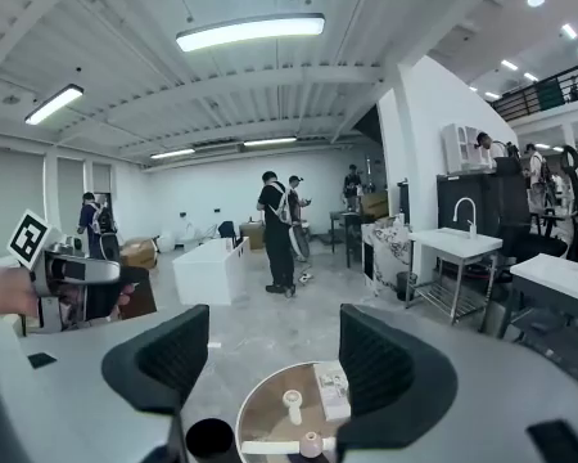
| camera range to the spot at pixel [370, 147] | 517.7 centimetres |
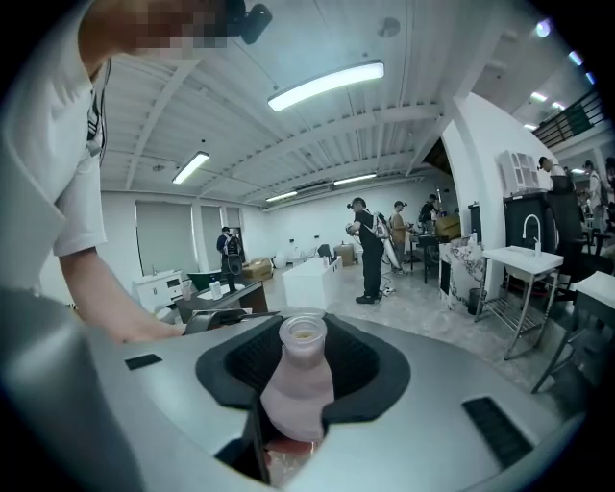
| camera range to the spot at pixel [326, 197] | 496.4 centimetres |
